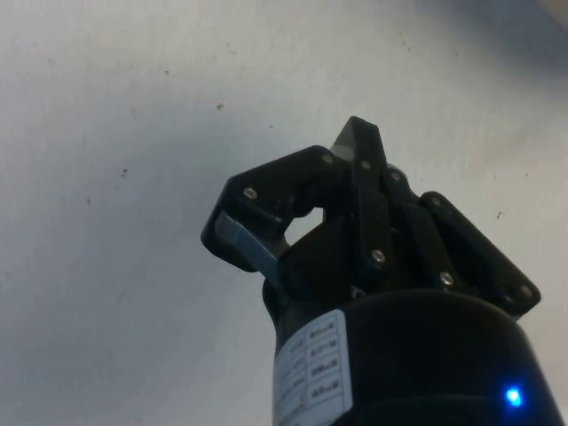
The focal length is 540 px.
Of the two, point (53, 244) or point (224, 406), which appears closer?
point (53, 244)

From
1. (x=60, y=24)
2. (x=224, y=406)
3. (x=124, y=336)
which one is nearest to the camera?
(x=60, y=24)

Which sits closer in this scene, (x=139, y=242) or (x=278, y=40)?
(x=278, y=40)

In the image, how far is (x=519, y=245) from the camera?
452 mm

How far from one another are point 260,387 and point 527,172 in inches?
11.30

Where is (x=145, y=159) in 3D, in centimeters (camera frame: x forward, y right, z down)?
(36.8, -9.6, -4.3)

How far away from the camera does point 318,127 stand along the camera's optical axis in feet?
1.23

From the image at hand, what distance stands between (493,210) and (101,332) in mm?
326

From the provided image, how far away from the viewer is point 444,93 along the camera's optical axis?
1.241 ft

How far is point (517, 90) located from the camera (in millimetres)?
385

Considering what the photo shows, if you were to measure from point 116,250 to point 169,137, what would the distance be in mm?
97

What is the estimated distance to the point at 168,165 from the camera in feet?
1.22

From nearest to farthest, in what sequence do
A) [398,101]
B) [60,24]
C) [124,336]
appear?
1. [60,24]
2. [398,101]
3. [124,336]

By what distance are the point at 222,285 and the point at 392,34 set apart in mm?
222

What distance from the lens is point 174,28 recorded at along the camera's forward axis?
0.33 metres

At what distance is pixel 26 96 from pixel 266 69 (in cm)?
15.1

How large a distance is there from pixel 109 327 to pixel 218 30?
24.3 centimetres

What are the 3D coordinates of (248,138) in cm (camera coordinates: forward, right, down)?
(37.2, -2.5, -5.8)

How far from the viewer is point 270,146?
1.237ft

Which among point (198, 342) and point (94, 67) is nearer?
point (94, 67)

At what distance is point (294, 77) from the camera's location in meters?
0.36

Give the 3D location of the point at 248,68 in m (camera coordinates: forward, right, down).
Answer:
(0.350, -0.024, -0.099)

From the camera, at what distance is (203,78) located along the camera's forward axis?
0.35 metres
